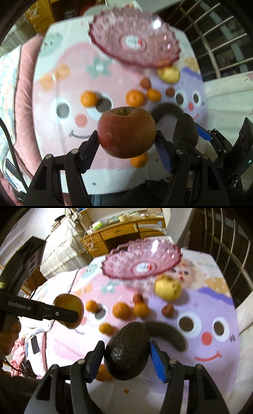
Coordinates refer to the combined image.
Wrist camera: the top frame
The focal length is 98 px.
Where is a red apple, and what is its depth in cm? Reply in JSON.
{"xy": [126, 131], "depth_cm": 8.2}
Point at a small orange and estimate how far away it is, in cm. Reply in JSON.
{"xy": [139, 160], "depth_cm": 21.8}
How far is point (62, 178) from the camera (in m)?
0.20
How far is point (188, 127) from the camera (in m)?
0.15
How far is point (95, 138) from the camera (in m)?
0.10
